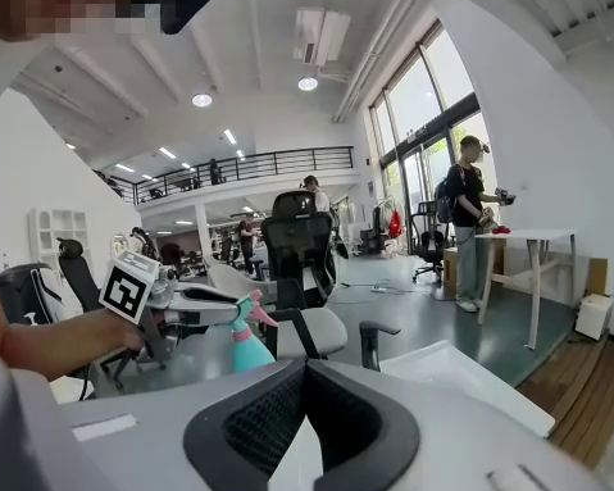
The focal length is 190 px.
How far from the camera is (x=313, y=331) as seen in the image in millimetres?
814

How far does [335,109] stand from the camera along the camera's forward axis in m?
6.018

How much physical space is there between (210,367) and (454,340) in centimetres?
193.5

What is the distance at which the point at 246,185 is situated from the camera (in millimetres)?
5663

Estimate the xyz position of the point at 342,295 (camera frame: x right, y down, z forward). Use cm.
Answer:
(49.2, 68.1, 256.8)

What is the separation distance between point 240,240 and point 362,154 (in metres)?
4.469

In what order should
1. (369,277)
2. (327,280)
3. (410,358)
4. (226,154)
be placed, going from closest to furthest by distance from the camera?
(410,358) < (327,280) < (369,277) < (226,154)

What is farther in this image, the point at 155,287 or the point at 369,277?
the point at 369,277

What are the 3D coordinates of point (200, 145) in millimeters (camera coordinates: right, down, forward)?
(-3987, -3844, 6467)

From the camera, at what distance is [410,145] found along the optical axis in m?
3.845

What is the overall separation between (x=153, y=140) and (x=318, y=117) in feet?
19.229

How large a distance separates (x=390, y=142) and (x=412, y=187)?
5.031 feet

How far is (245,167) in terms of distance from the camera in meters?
5.950

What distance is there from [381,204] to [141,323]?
5015mm

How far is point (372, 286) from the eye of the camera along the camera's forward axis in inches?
107.41

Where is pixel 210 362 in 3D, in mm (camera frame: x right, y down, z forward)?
(-797, 947, 1336)

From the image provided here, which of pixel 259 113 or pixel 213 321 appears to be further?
pixel 259 113

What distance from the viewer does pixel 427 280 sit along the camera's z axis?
102.69 inches

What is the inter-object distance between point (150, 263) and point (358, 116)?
6.803 m

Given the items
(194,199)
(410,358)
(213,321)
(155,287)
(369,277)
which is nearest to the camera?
(155,287)

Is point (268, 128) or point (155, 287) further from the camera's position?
point (268, 128)

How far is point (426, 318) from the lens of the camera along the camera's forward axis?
1.598 metres

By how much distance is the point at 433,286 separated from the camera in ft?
7.626
